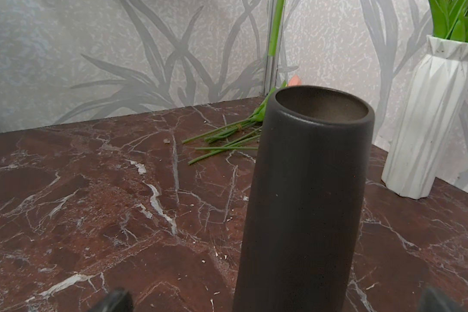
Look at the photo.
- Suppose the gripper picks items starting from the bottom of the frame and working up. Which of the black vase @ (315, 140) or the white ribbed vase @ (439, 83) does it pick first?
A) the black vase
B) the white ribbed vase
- A)
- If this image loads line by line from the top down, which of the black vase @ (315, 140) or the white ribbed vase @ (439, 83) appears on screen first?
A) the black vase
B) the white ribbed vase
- B)
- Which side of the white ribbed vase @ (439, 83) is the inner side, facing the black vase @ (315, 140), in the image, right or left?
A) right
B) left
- B)
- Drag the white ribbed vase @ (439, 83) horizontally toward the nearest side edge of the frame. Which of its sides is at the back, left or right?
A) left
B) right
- A)
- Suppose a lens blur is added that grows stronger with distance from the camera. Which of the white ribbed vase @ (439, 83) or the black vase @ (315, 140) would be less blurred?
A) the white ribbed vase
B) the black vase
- B)
